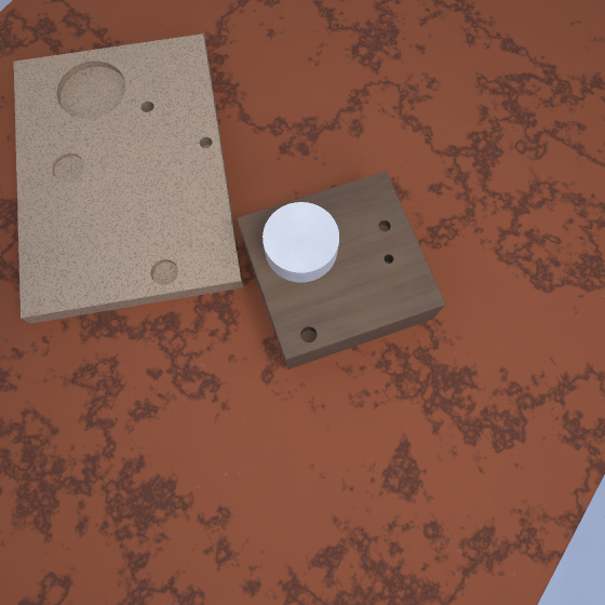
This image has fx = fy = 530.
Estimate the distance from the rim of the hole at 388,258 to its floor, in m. approx. 0.011 m
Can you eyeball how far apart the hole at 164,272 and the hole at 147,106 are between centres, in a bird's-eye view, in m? approx. 0.134 m
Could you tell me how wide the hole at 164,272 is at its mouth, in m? approx. 0.019 m
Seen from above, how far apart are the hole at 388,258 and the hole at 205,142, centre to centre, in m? approx. 0.162 m
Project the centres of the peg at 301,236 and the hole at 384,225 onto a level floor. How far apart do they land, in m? approx. 0.057 m
